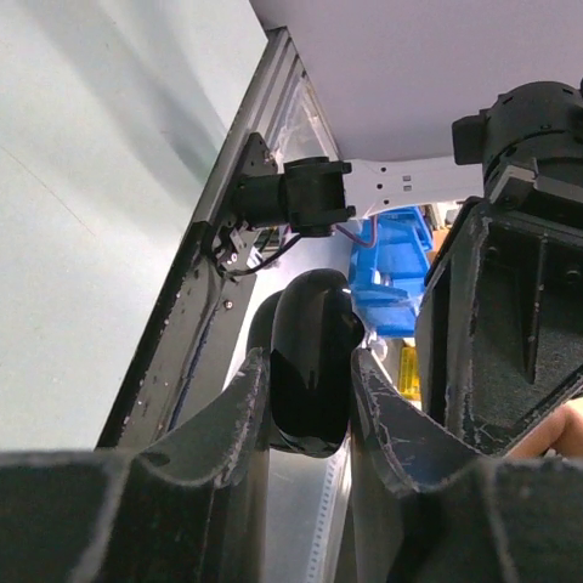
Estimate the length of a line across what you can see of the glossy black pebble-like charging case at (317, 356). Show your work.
Real size ~ 5.0 cm
Opposite edges: (317, 270), (317, 456)
Size in pixels = 456 - 270 = 186 px
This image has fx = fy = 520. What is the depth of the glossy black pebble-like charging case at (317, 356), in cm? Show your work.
Distance = focal length * real size / size in pixels = 520 * 5.0 / 186 = 14.0 cm
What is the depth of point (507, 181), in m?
0.17
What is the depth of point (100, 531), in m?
0.04
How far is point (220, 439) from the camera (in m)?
0.08
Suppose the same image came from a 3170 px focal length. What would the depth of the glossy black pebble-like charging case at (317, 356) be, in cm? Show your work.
Distance = focal length * real size / size in pixels = 3170 * 5.0 / 186 = 85.2 cm
